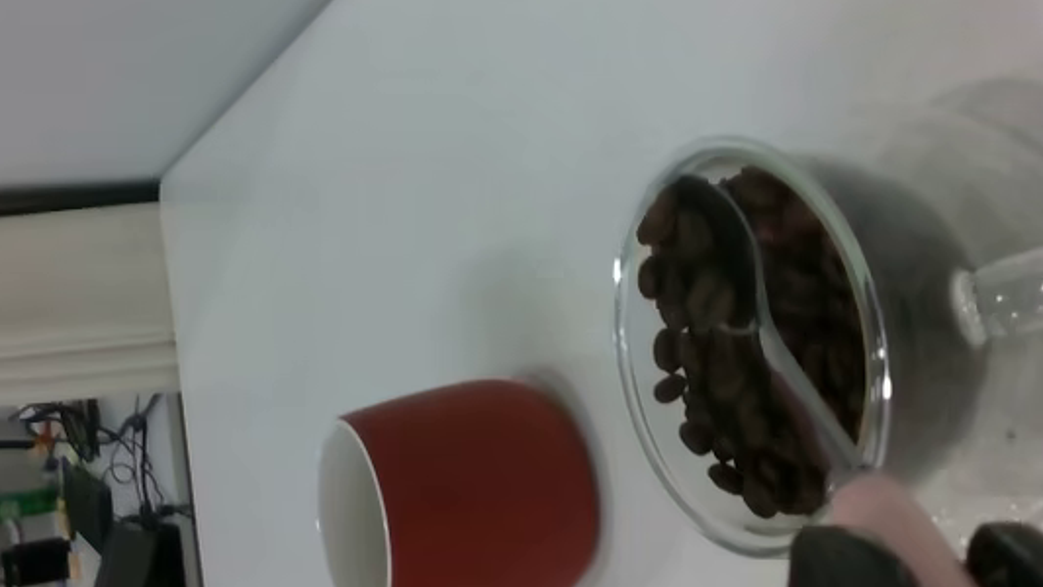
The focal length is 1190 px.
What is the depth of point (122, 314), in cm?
112.7
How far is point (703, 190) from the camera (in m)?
0.265
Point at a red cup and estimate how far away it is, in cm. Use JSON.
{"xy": [454, 492], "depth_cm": 42.1}
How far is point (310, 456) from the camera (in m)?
0.780
